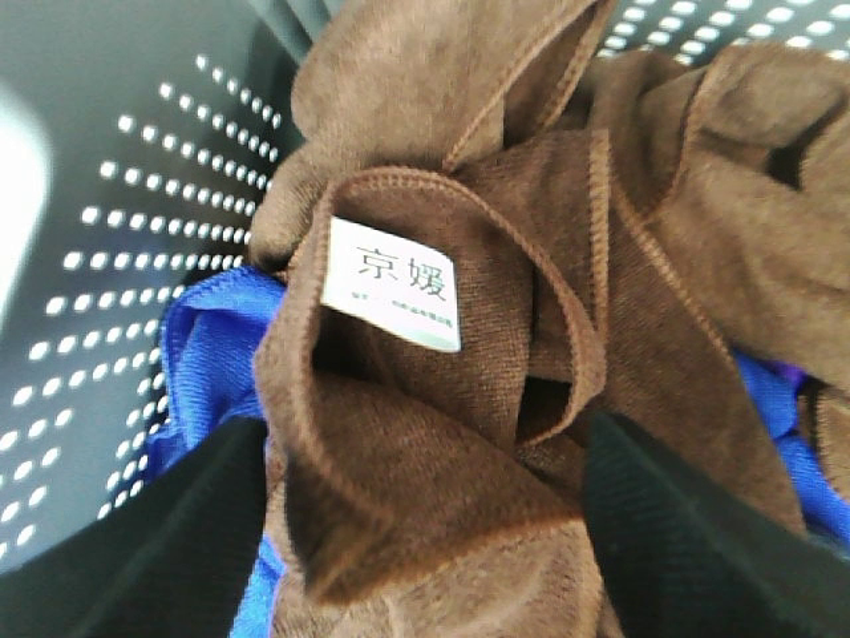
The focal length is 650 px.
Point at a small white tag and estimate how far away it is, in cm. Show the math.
Pixel: (388, 279)
Edges: (328, 263), (455, 306)
Span in the image = √((455 − 328)² + (306 − 263)²) = 134 px
Actual span ≈ 3.1 cm
Depth = focal length × actual span ÷ span in the image = 650 × 3.1 ÷ 134 = 15.0 cm
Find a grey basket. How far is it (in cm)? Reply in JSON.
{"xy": [146, 122], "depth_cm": 14.5}
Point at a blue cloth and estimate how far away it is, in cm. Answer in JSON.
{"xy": [214, 328], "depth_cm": 19.7}
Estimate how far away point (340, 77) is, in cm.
16.2
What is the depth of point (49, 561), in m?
0.073
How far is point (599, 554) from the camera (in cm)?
11.3
